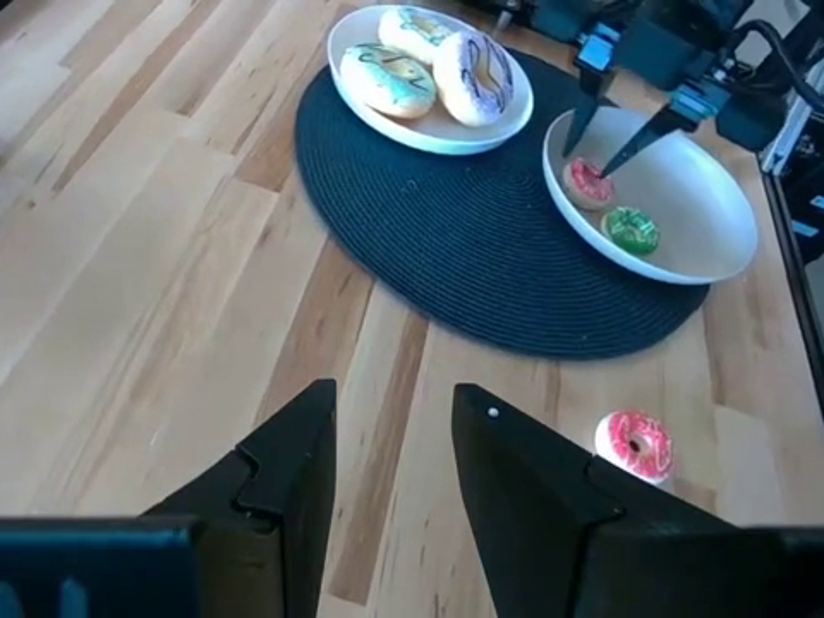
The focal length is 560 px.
(1) Horizontally in the image, which side of the round white plate at (x=433, y=134) is the gripper on?
Solution: Left
(2) Horizontally, is the gripper to the left or right of the frosted donut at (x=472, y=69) in the frame?
Solution: Left
(3) Suppose the gripper extends 90 cm forward. Do the fingertips end up beyond the point level with the round white plate at (x=433, y=134)? Reply YES or NO.
Solution: YES
